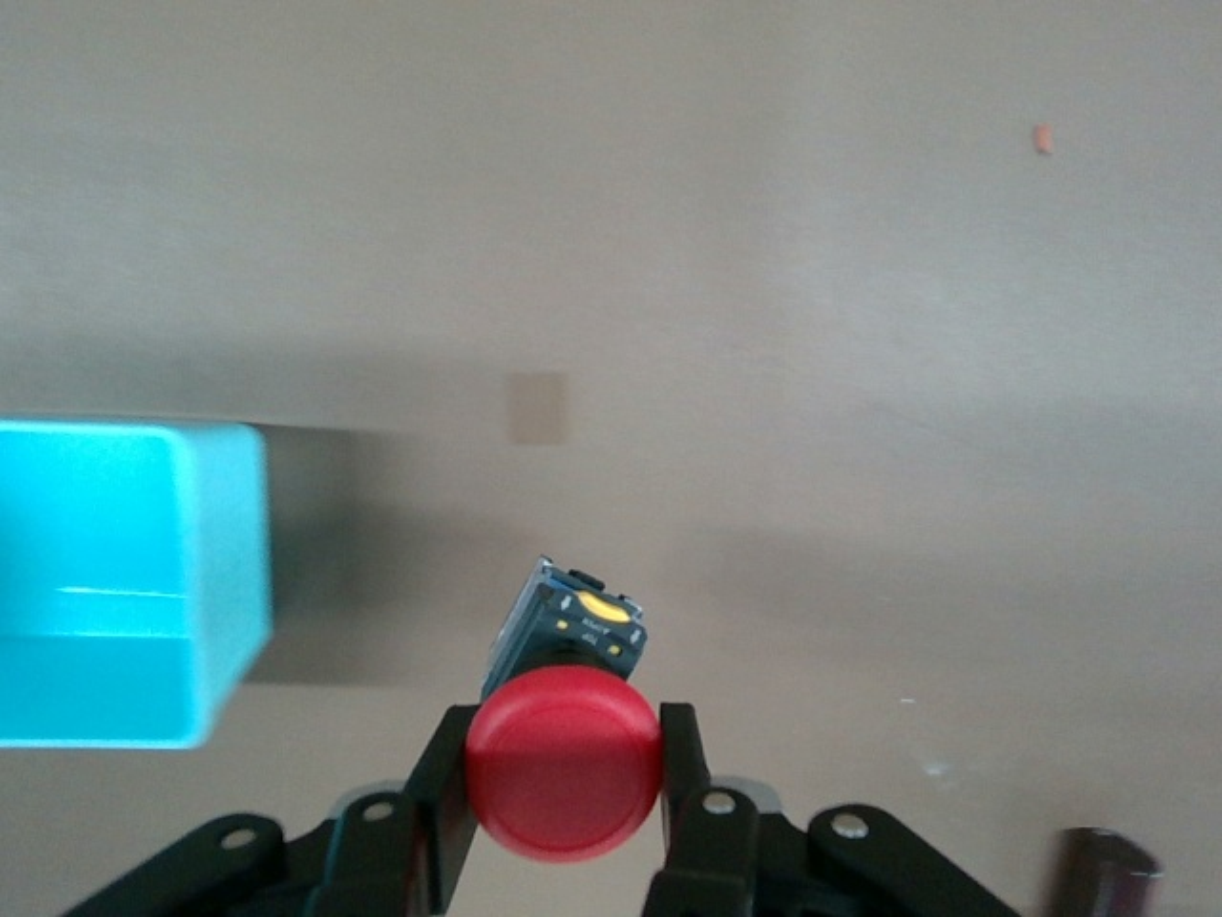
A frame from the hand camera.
1. would the red button @ 566,744 be more than 3.1 in across
Answer yes or no.
No
2. Is it the red button @ 566,744 or the cyan box that's farther from the camera?
The cyan box
